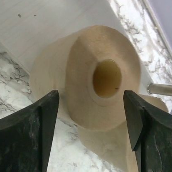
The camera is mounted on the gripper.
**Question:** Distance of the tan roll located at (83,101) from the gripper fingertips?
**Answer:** 1.4 centimeters.

